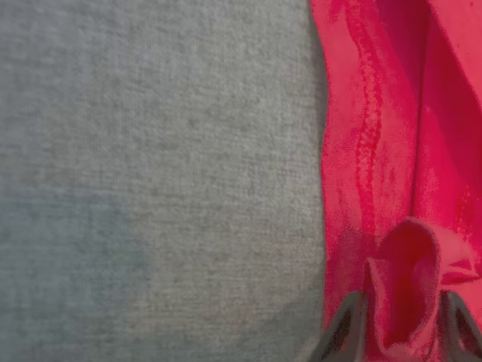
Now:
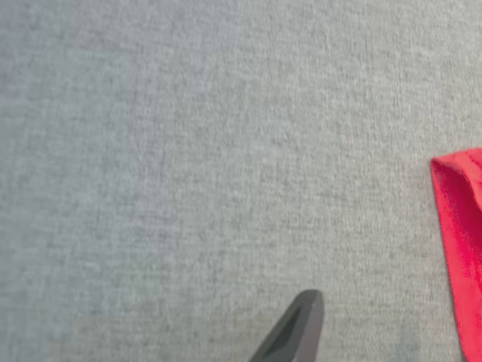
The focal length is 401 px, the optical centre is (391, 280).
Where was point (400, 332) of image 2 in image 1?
[201, 235]
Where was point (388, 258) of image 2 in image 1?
[186, 126]
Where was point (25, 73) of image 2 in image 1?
out of view
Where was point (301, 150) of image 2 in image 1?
out of view
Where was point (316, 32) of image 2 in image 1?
out of view
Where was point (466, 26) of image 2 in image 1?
out of view
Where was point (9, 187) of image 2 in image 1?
out of view
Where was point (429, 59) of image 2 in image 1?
out of view
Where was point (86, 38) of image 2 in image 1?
out of view
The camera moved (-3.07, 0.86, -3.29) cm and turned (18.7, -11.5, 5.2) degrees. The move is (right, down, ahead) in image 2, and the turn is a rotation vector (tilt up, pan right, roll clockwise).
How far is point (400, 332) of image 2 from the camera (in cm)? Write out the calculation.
In image 1: (201, 235)
Lens distortion: small
With the camera's turn undone = (201, 235) rotated by (-18.7, 11.5, -5.2) degrees = (292, 379)
Parallax in x = 292 − 400 = -108 px
Pixels from centre = 292 − 391 = -99 px
Depth = (focal length × move right − pixels from centre × move ahead) ÷ parallax = (401 × (-3.07) − (-99) × (-3.29)) ÷ (-108) = (-1231.07 − 325.71) ÷ (-108) = -1556.78 ÷ (-108) = 14.4 cm
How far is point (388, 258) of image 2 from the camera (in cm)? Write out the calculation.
In image 1: (186, 126)
Lens distortion: small
With the camera's turn undone = (186, 126) rotated by (-18.7, 11.5, -5.2) degrees = (282, 283)
Parallax in x = 282 − 388 = -106 px
Pixels from centre = 282 − 391 = -109 px
Depth = (focal length × move right − pixels from centre × move ahead) ÷ parallax = (401 × (-3.07) − (-109) × (-3.29)) ÷ (-106) = (-1231.07 − 358.61) ÷ (-106) = -1589.68 ÷ (-106) = 15.0 cm
